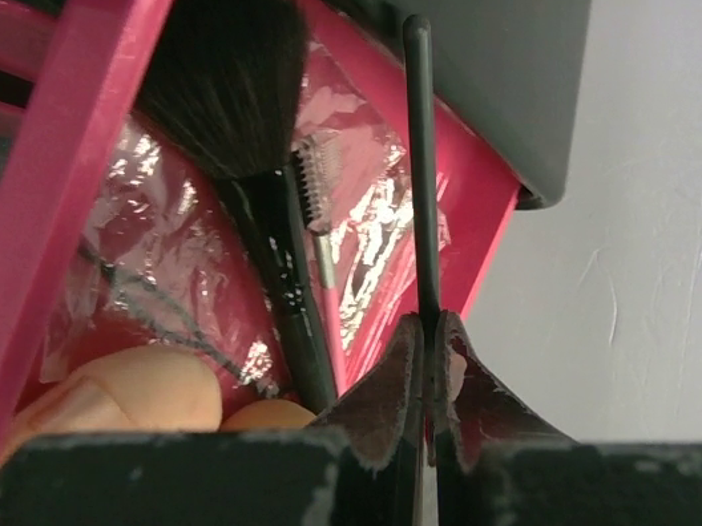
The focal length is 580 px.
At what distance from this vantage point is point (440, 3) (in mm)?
104

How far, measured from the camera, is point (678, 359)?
532mm

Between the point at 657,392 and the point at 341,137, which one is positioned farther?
the point at 657,392

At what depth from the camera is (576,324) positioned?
58.1 centimetres

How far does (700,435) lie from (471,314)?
26.4 cm

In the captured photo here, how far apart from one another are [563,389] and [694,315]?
0.515ft

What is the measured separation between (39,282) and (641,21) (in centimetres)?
58.4

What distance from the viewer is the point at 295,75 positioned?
12.5 centimetres

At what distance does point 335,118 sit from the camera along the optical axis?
0.160 meters

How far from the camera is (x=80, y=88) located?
8.7 centimetres

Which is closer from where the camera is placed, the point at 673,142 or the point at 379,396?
the point at 379,396

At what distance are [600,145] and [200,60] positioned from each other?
526 mm

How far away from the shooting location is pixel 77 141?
8.5 centimetres

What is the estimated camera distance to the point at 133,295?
13.2cm

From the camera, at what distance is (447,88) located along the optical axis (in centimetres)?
11.4

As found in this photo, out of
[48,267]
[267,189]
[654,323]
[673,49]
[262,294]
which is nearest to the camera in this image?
[48,267]

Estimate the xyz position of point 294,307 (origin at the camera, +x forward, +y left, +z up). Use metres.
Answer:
(0.164, 0.015, -0.012)

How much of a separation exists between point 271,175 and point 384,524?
9.8cm

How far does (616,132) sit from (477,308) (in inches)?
9.41

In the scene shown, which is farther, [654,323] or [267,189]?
[654,323]

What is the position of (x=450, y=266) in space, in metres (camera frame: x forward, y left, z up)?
(0.226, -0.040, -0.001)

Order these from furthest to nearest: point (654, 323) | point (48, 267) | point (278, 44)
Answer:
point (654, 323)
point (278, 44)
point (48, 267)

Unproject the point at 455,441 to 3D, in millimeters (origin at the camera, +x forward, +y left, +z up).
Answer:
(70, -13, -22)
